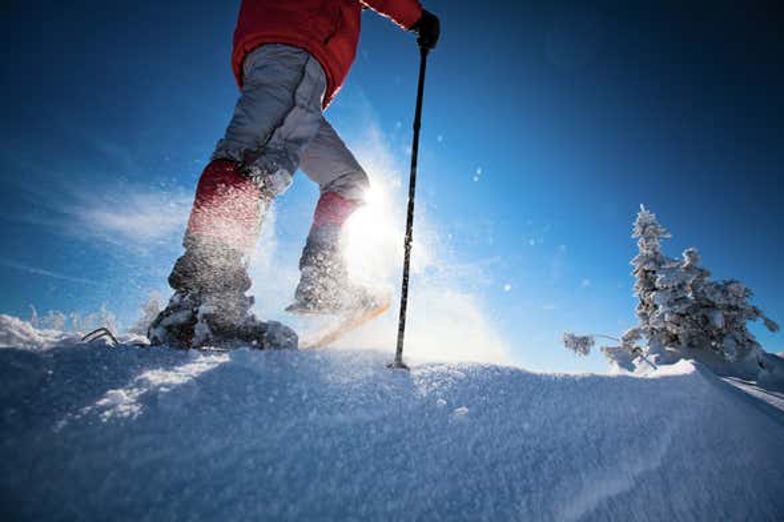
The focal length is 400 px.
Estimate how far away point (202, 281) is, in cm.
111.2
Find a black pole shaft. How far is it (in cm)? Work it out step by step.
Pixel: (410, 212)
Edges: (399, 366), (423, 47)
Span in pixels = √((423 - 399)² + (366 - 47)²) = 320 px
Real span ≈ 105.4 cm
Depth = focal length · real span / span in pixels = 400 · 105.4 / 320 = 131.8 cm
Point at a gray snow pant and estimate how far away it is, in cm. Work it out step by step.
Pixel: (288, 125)
Edges: (248, 55), (349, 199)
Span in pixels = √((349 - 248)² + (199 - 55)²) = 176 px
Real span ≈ 57.4 cm
Depth = focal length · real span / span in pixels = 400 · 57.4 / 176 = 130.5 cm
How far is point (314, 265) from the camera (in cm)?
160.7
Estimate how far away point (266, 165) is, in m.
1.22
